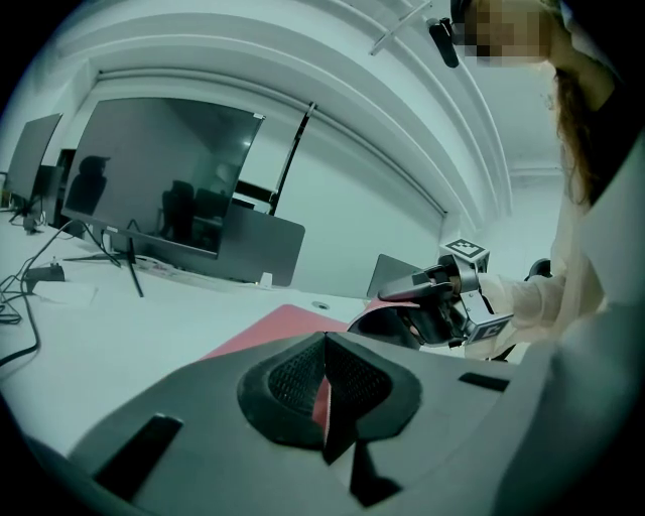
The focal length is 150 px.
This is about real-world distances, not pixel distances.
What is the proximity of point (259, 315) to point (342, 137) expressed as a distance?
1.091 m

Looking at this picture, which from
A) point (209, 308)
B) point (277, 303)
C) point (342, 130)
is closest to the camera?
point (209, 308)

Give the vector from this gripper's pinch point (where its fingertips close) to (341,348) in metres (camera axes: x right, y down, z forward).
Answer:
(0.002, 0.000, -0.028)

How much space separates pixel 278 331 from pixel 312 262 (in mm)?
601

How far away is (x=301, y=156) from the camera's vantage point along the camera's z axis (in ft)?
2.498

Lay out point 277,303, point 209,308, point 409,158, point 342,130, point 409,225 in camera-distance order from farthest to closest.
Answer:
point 409,225 > point 409,158 > point 342,130 > point 277,303 > point 209,308

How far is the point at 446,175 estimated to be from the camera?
1.123 m

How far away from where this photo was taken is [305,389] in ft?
0.240

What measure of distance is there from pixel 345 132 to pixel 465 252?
104.6cm

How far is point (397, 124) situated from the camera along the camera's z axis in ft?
2.615

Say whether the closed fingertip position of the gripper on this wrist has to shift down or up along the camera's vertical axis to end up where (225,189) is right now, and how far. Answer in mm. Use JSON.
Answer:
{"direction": "up", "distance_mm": 204}

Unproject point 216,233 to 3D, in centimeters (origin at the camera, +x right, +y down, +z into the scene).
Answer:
(-24.2, -5.5, 29.8)

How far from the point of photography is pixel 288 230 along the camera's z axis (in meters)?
0.517

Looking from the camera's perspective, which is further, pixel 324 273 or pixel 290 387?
pixel 324 273

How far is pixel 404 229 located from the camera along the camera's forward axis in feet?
3.925

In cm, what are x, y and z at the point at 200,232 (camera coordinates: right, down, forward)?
(-27.7, -5.7, 28.2)

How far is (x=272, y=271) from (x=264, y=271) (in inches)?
1.11

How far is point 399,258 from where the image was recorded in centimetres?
121.6

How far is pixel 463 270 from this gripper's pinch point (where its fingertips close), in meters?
0.186

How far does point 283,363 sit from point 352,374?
0.124 ft

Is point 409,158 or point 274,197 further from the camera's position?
point 409,158

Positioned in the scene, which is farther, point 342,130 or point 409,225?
point 409,225

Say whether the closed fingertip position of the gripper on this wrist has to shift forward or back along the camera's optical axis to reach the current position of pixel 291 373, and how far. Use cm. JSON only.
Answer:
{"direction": "back", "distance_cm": 4.5}

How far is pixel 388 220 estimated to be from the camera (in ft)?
3.602

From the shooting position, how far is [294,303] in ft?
1.533

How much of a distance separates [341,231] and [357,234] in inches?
5.01

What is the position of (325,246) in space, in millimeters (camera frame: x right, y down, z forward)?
(5, -68, 901)
